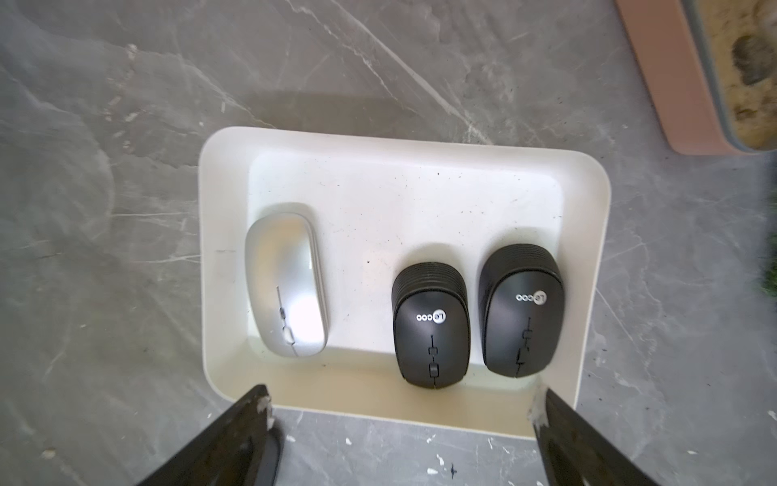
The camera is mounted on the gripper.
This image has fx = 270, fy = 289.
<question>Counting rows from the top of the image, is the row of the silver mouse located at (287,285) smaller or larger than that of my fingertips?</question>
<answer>smaller</answer>
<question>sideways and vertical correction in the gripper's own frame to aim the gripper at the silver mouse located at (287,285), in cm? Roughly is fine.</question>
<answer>left by 9 centimeters; down by 4 centimeters</answer>
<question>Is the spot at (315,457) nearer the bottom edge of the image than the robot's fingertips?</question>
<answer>yes</answer>
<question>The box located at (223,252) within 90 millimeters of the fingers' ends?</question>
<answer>no</answer>
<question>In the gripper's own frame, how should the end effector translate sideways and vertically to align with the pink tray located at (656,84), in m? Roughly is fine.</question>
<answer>right by 0.18 meters; up by 0.10 meters</answer>
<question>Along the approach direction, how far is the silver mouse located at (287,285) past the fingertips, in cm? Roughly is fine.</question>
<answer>approximately 12 centimeters</answer>
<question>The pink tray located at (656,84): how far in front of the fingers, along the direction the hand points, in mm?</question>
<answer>approximately 154 millimeters</answer>
